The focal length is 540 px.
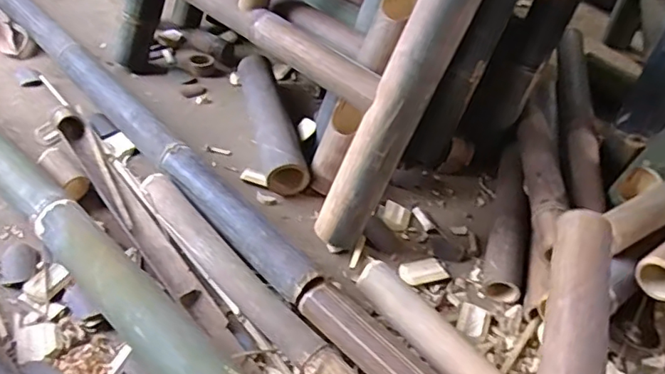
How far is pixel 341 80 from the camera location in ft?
2.549

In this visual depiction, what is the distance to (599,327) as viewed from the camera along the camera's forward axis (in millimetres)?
501

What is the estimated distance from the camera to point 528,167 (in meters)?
0.915

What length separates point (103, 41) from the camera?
1187 millimetres

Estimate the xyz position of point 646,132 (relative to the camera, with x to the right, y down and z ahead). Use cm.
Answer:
(52.1, -9.3, 94.2)

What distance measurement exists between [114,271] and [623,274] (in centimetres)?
63.8

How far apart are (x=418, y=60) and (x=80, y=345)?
56.1 cm

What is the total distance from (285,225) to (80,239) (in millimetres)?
316

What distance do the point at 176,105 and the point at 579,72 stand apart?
2.732ft

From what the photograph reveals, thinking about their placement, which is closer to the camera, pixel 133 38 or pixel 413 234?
pixel 413 234

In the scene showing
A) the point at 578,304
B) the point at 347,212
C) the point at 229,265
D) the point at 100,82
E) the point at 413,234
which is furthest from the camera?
the point at 100,82

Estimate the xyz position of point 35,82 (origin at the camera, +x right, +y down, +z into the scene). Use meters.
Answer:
(-0.592, -0.208, 1.022)

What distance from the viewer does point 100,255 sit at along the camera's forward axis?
0.664 m

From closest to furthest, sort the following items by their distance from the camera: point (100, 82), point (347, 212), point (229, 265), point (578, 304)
1. point (578, 304)
2. point (229, 265)
3. point (347, 212)
4. point (100, 82)

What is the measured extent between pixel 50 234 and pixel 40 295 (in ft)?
0.268

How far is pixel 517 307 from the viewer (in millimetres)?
795

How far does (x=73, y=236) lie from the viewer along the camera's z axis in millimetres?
692

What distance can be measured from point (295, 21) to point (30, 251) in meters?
0.544

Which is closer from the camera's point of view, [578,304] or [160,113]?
[578,304]

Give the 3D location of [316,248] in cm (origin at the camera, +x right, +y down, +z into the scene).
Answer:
(-2.7, 9.5, 83.8)

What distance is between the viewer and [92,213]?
809 mm

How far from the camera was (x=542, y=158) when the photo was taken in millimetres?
910

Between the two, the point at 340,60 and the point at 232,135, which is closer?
the point at 340,60
